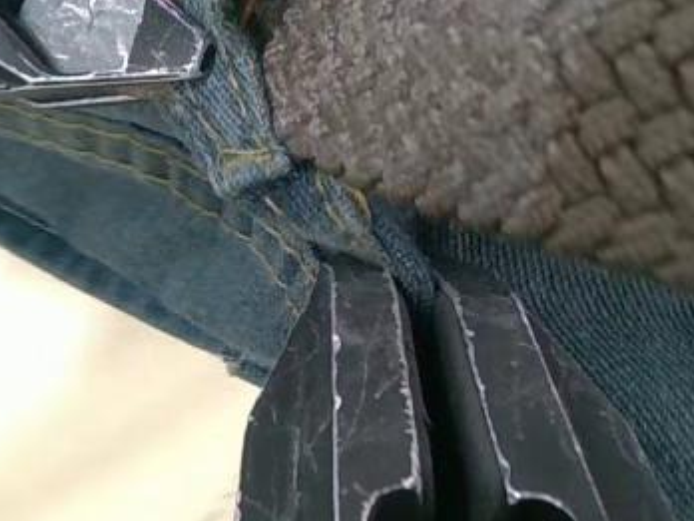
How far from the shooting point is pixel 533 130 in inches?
2.63

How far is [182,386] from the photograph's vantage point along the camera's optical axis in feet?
0.469

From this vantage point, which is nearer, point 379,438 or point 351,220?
point 379,438

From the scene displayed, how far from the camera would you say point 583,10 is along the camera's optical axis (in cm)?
6.4

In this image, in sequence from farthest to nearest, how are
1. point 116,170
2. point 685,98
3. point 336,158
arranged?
point 116,170 → point 336,158 → point 685,98

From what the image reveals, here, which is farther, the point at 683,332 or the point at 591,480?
the point at 683,332

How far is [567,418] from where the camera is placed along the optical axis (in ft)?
0.220

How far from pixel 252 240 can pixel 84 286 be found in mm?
57

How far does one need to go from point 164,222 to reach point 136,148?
0.77 inches

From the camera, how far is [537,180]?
0.067 meters

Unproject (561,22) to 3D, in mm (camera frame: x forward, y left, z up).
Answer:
(65, -18, 20)

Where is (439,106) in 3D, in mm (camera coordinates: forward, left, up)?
(73, -9, 15)

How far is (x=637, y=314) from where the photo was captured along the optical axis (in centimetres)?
9.9

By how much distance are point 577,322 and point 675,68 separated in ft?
0.148

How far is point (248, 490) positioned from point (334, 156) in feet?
0.117

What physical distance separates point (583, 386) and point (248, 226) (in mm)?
54

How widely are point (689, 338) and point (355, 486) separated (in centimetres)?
5.7

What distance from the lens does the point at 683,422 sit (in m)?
0.099

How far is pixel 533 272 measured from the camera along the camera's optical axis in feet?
0.323

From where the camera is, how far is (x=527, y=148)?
0.067 meters

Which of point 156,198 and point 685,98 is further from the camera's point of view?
point 156,198

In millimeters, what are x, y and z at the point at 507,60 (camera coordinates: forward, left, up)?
(68, -14, 18)

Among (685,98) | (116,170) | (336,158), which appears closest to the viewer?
(685,98)
